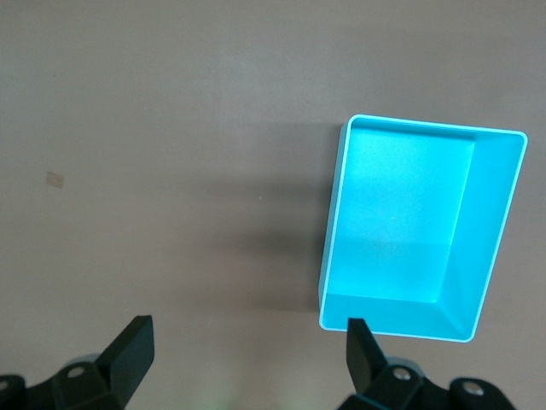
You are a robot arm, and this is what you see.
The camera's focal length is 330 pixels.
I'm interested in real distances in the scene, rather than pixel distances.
* **distance pixel [460, 259] to pixel [191, 296]:** 47.1 centimeters
* **pixel [460, 259] z distance from camera:** 54.4 centimeters
* **distance pixel [492, 119] to pixel [71, 59]:** 67.5 centimeters
* **pixel [71, 59] observed depth:** 51.3 centimeters
* **true distance pixel [511, 103] to pixel [151, 114]:** 57.4 centimeters
* **depth reading for pixel [151, 114]:** 53.1 centimeters
* **range to pixel [359, 246]:** 57.6 centimeters
